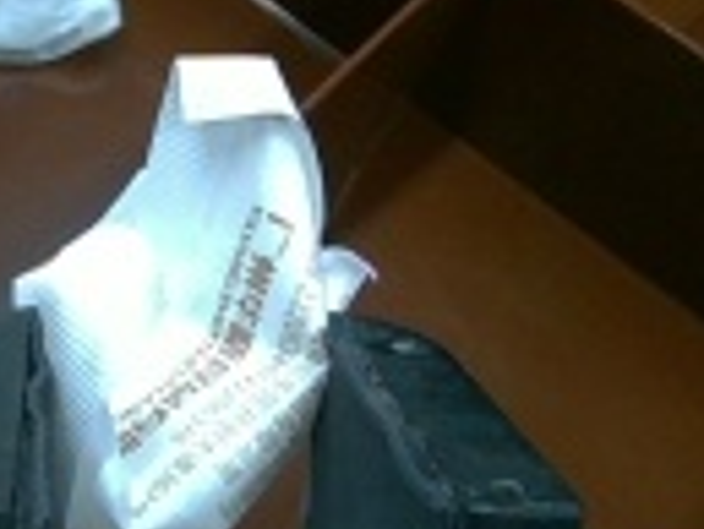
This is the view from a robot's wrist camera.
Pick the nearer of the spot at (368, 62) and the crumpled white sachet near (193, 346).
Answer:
crumpled white sachet near (193, 346)
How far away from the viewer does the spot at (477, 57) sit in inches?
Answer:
9.4
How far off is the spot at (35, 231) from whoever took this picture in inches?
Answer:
8.4
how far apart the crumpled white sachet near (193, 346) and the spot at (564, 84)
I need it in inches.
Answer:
5.7
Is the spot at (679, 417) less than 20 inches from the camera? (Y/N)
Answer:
Y
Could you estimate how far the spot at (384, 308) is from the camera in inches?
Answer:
9.0
